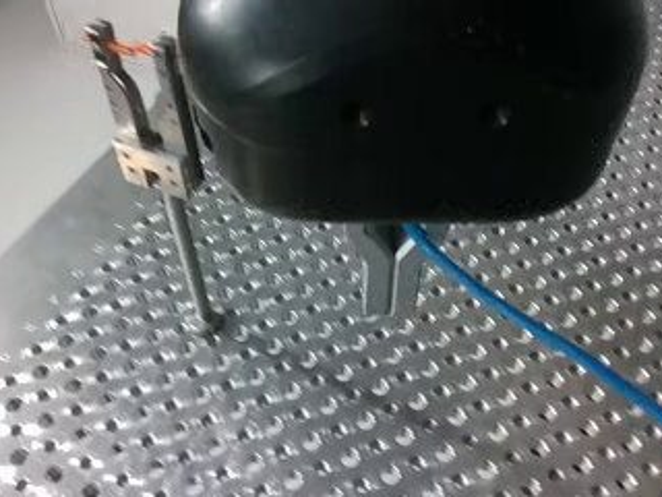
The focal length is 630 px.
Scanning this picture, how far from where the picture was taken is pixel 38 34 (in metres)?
1.78

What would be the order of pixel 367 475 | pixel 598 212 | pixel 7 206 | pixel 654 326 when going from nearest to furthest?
pixel 367 475 → pixel 654 326 → pixel 598 212 → pixel 7 206

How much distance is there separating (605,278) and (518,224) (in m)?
0.06

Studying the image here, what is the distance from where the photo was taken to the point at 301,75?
3.00 inches

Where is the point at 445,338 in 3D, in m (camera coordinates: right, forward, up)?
(0.062, 0.340, -0.049)

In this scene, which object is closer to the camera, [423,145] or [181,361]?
[423,145]

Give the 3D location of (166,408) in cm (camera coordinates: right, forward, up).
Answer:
(-8.1, 31.1, -7.9)

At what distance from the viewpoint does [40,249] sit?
375 mm

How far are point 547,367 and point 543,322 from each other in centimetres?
2.9

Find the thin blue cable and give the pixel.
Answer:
(561, 344)

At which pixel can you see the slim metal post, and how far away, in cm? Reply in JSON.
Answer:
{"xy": [178, 220], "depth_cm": 28.0}

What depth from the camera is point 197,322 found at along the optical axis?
0.34 meters

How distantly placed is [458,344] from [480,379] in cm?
2.3

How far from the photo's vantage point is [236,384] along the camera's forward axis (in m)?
0.32

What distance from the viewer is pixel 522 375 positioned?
323 mm

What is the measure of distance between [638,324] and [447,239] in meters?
0.12

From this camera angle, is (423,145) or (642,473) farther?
(642,473)

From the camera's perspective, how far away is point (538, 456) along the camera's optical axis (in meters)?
0.29

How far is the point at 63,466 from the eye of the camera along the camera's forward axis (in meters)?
0.29
